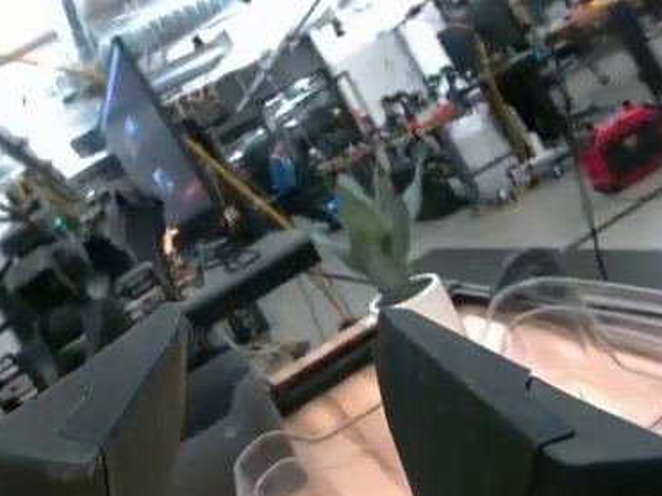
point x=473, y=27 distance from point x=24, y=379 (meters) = 4.23
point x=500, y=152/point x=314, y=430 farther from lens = point x=500, y=152
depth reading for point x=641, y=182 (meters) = 3.42
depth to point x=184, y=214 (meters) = 1.26
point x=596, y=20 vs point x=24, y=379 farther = point x=596, y=20
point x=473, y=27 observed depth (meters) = 4.16
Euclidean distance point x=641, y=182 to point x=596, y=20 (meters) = 1.49
